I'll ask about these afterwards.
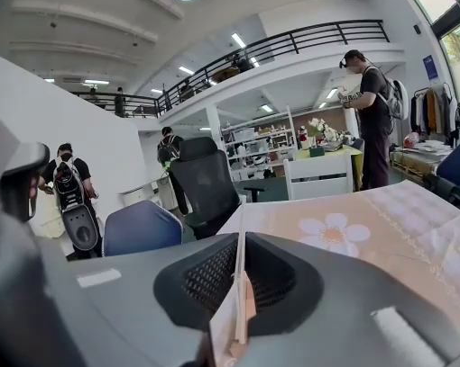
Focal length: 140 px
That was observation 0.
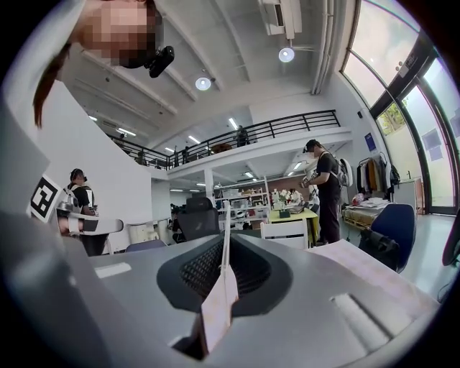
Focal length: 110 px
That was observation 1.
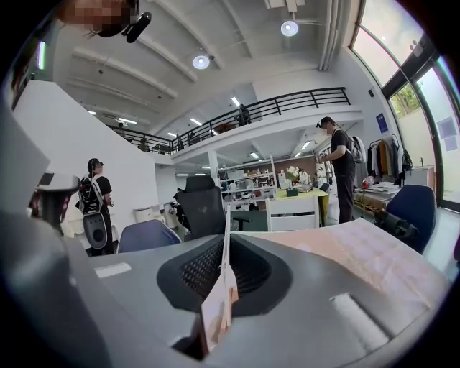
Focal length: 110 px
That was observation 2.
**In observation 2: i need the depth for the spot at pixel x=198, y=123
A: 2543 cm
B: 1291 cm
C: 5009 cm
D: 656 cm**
D

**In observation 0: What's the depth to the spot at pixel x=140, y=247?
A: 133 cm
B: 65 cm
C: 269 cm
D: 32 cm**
B

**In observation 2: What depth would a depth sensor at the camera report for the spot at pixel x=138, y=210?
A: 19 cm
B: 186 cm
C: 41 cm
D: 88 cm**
B

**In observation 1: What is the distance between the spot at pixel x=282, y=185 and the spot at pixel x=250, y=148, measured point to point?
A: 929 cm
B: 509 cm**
B

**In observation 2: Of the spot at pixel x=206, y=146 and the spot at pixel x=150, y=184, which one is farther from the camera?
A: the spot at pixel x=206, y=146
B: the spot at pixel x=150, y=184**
A

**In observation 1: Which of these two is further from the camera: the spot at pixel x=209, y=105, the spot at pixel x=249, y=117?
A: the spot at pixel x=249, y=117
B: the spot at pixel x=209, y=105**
A

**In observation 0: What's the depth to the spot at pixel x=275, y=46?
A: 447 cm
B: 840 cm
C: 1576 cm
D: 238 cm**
D

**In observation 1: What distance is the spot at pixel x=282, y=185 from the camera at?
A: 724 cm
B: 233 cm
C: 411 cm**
A

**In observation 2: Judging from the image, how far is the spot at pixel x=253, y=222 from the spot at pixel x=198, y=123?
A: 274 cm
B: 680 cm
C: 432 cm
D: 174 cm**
B

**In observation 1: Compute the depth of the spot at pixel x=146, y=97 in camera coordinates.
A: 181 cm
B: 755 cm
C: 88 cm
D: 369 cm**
D

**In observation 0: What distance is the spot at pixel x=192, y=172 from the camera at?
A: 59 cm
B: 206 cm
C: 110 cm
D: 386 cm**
C

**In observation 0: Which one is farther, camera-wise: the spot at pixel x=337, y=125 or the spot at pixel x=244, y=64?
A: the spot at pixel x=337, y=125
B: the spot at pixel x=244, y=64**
A

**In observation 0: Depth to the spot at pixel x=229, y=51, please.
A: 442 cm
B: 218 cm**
A

